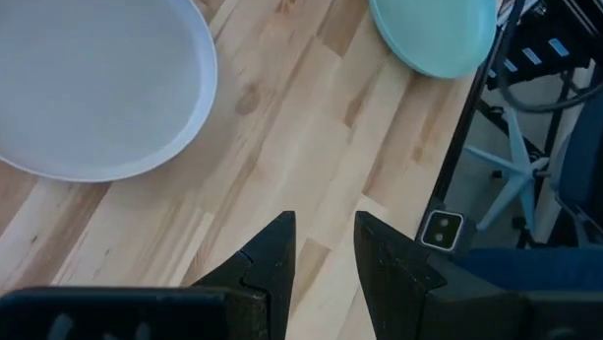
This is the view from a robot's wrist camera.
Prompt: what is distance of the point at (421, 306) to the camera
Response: 6.2 centimetres

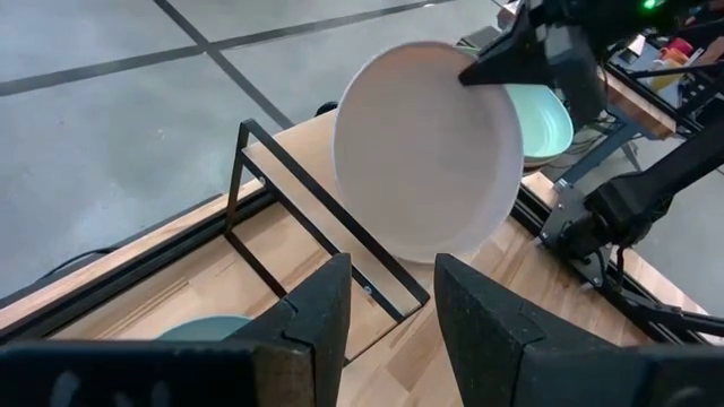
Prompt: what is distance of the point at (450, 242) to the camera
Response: 34.6 centimetres

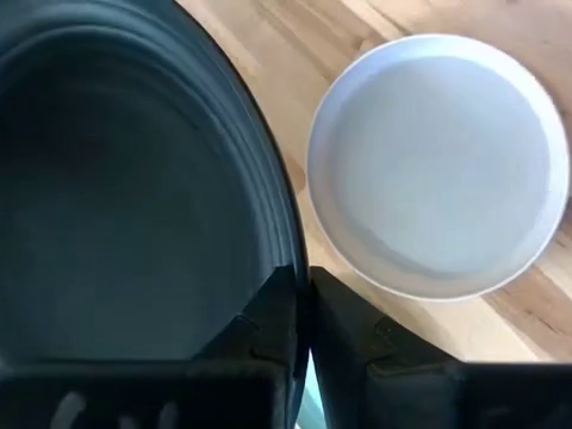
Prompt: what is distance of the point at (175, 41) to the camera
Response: 10.8 centimetres

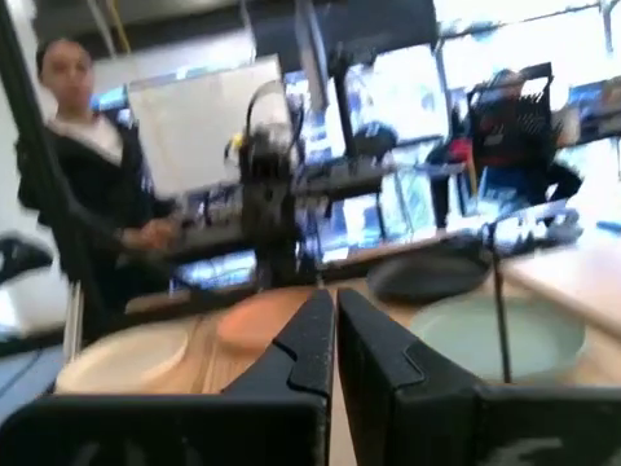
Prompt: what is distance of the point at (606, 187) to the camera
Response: 284.0 centimetres

